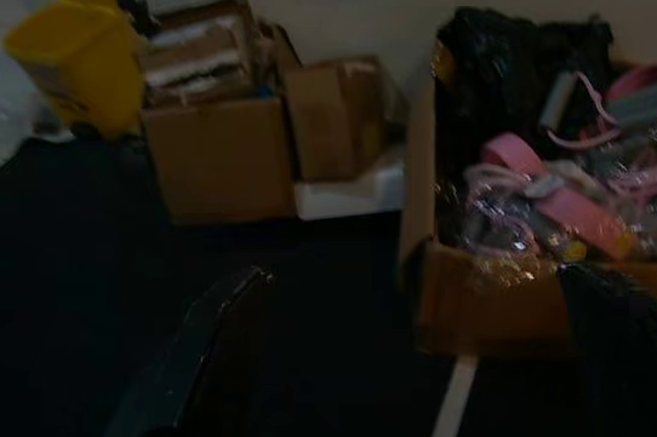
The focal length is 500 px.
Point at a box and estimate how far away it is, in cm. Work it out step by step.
Location: (335, 97)
Edges: (331, 62), (344, 178)
Size in the image = sqrt((344 - 331)^2 + (178 - 62)^2) = 117 px
True size ≈ 22.2 cm
Depth = focal length * true size / size in the image = 500 * 22.2 / 117 = 94.9 cm
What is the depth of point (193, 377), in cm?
6.9
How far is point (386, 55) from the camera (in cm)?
107.5
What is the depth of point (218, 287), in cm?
8.8
